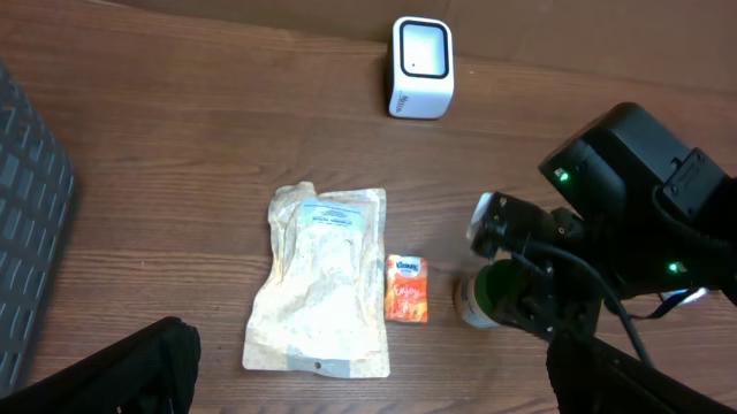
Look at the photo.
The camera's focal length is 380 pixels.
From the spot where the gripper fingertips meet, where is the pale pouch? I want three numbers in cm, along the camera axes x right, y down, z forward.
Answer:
(-5.7, 10.1, 30.8)
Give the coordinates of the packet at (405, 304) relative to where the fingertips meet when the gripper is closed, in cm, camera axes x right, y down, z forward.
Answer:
(4.2, 7.7, 33.5)
